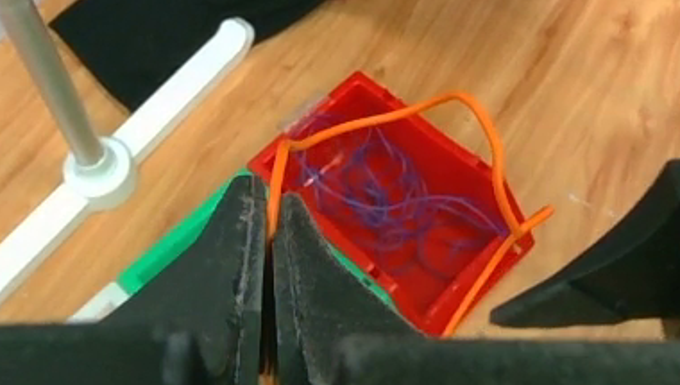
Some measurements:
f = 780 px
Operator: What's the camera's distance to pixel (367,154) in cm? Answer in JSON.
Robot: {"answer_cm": 63}
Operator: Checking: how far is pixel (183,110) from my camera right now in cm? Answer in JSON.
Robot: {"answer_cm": 66}
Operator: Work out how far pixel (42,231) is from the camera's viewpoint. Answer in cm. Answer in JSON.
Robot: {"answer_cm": 60}
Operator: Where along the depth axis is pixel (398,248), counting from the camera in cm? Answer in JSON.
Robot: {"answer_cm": 61}
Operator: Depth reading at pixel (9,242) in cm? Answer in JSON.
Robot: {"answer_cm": 60}
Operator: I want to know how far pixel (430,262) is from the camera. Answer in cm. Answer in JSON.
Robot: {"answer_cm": 61}
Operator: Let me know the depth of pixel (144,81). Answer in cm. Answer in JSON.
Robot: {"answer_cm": 67}
